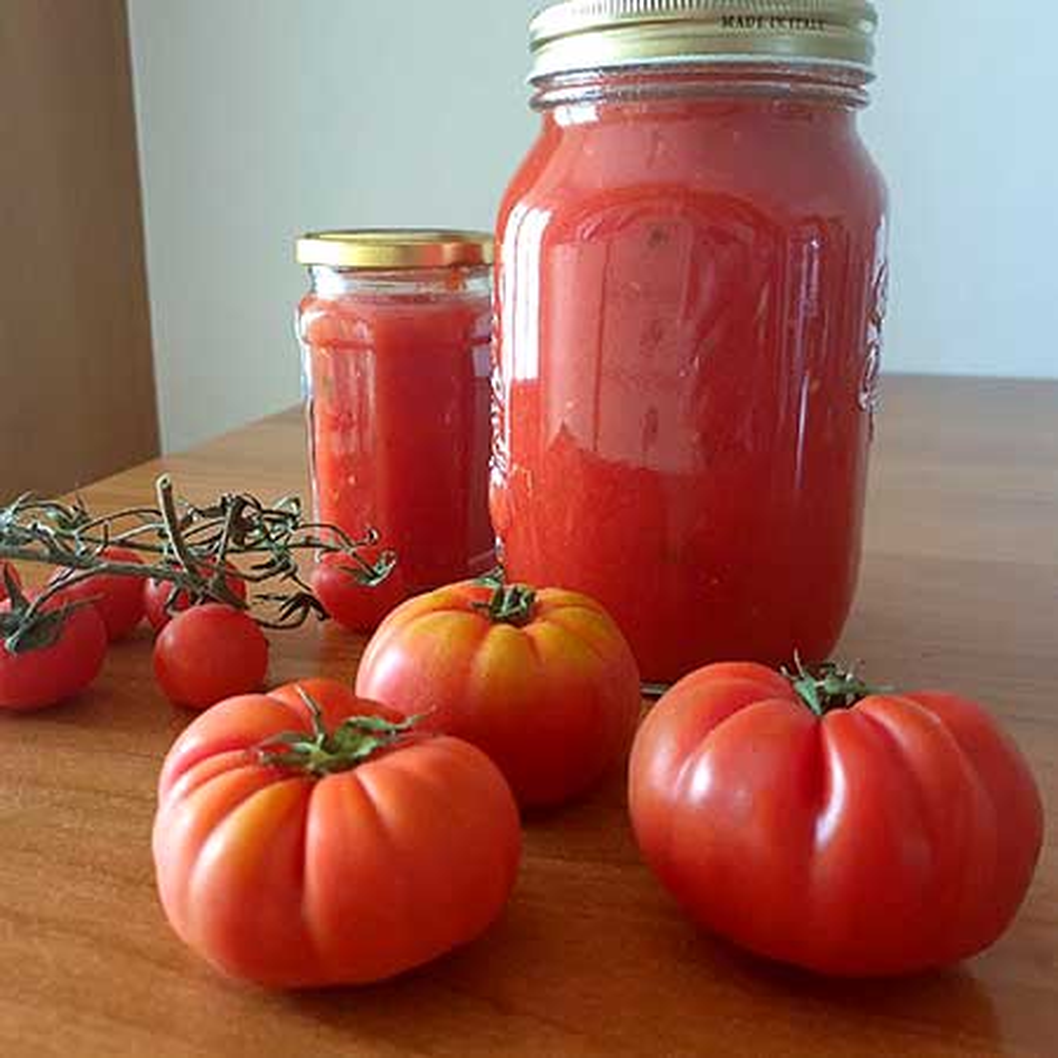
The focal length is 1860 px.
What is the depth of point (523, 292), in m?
0.533
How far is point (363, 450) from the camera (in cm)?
60.8
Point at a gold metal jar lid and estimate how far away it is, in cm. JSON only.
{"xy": [396, 248], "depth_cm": 57.9}
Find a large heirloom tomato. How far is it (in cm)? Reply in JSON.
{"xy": [833, 817], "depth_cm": 40.3}
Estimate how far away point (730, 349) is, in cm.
51.1
